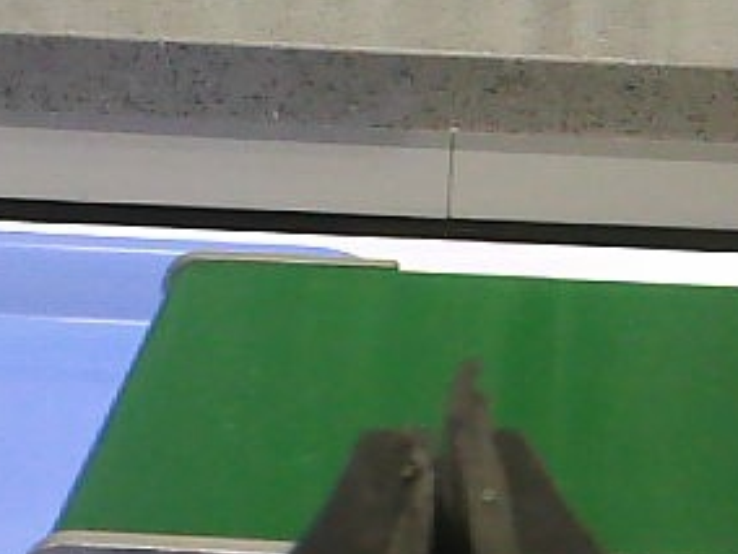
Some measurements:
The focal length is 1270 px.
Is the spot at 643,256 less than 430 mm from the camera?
no
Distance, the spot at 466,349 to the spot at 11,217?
324 mm
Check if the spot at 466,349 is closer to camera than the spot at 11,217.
yes
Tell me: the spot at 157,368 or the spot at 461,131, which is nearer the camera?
the spot at 157,368
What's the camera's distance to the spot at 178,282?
426 mm
